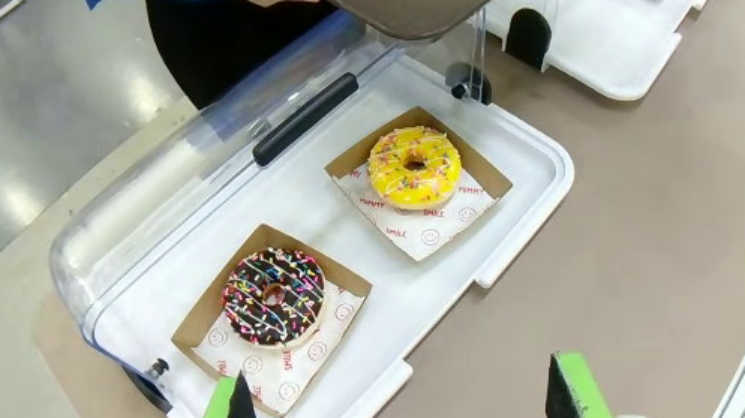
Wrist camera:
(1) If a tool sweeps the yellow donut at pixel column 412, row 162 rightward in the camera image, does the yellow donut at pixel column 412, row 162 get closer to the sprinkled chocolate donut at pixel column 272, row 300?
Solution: No.
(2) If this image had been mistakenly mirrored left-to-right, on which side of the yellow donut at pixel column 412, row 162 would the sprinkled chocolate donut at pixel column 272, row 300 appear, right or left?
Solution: Right.
